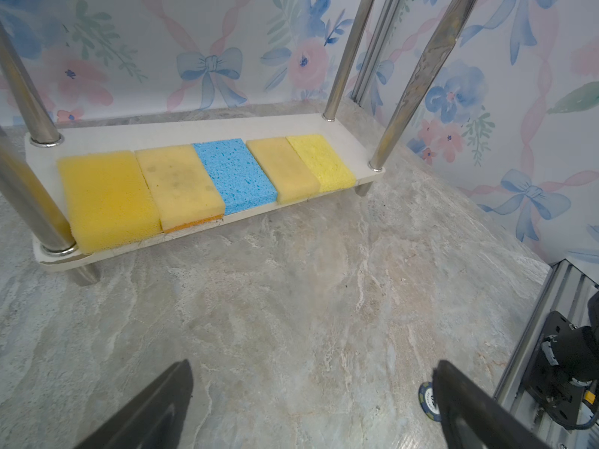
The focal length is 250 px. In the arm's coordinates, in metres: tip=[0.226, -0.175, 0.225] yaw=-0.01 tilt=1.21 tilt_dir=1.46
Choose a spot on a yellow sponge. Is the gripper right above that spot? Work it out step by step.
Yellow sponge: pixel (113, 217)
Going straight down, the gripper lands at: (254, 436)
Gap right in the image: about -0.167 m
Gap up in the image: about 0.151 m
Image right, in the arm's axes = (cos(yaw), sin(yaw)) = (cos(-0.01), sin(-0.01)) = (1.000, -0.010)
Image up, in the arm's axes = (-sin(yaw), cos(yaw)) = (0.010, 1.000)
Move = gap right * image right + gap up * image up = -0.167 * (1.000, -0.010) + 0.151 * (0.010, 1.000) = (-0.165, 0.153) m
Goal = tip + move = (0.226, -0.175) + (-0.165, 0.153) = (0.061, -0.022) m
Length of the move = sqrt((-0.165)^2 + 0.153^2) = 0.225 m
Lined up (within 0.02 m)? 0.225 >= 0.02, so no
